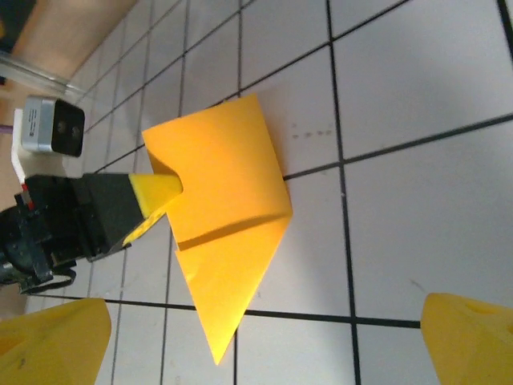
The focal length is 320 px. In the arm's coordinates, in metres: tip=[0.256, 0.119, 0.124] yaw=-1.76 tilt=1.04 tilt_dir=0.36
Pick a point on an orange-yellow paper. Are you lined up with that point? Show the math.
Orange-yellow paper: pixel (230, 216)
Going straight down, the gripper lands at: (401, 310)
Offset right in the image ~ -0.104 m
Offset up in the image ~ 0.071 m
Image right, in the arm's axes = (cos(yaw), sin(yaw)) = (cos(-1.76), sin(-1.76)) = (-0.188, -0.982)
Image up, in the arm's axes = (-sin(yaw), cos(yaw)) = (0.982, -0.188)
Move = offset right * image right + offset up * image up = -0.104 * (-0.188, -0.982) + 0.071 * (0.982, -0.188) = (0.089, 0.089) m
New position = tip + move = (0.256, 0.119) + (0.089, 0.089) = (0.345, 0.208) m
Distance to move = sqrt(0.089**2 + 0.089**2) = 0.126 m
Lined up (within 0.02 m)? 0.126 >= 0.02, so no
